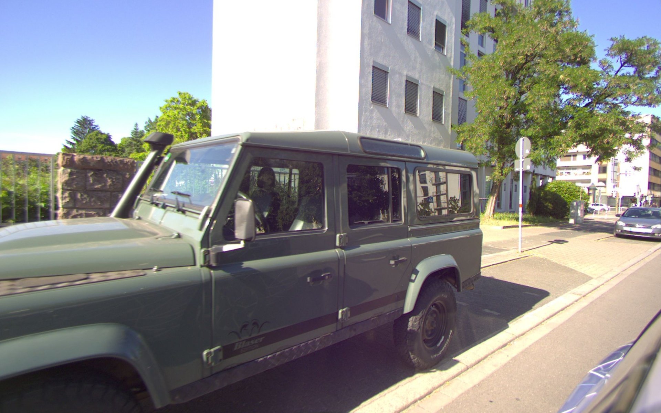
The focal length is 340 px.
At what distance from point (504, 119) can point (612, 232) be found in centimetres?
763

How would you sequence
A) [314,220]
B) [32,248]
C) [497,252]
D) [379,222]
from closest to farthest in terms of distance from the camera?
[32,248]
[379,222]
[314,220]
[497,252]

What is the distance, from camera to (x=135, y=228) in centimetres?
194

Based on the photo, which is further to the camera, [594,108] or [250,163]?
[594,108]

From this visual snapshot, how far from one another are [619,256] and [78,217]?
12573 mm

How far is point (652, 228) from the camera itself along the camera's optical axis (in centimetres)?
1475

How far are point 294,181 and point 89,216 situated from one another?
4.55 ft

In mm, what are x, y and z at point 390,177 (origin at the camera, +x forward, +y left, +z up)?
(2763, -524, 192)

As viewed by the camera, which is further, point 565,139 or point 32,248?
point 565,139

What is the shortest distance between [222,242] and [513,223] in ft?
57.7

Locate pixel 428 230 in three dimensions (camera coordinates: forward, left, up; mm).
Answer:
(3060, -918, -244)

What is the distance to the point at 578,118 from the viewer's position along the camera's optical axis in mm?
14001

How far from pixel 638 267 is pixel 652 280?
1846 millimetres

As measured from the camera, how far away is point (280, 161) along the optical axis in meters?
2.05

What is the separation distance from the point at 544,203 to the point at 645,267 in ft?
58.8

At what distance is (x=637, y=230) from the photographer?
50.0 feet

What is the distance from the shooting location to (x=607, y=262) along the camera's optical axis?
28.6 feet

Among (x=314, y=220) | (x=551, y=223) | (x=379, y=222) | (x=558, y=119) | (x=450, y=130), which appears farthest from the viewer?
(x=551, y=223)

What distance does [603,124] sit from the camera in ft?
41.8

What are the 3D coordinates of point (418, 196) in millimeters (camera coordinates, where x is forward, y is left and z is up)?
(2961, -800, 48)

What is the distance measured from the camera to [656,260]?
9591 millimetres

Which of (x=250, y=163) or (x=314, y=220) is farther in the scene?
(x=314, y=220)

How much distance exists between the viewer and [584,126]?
13315mm
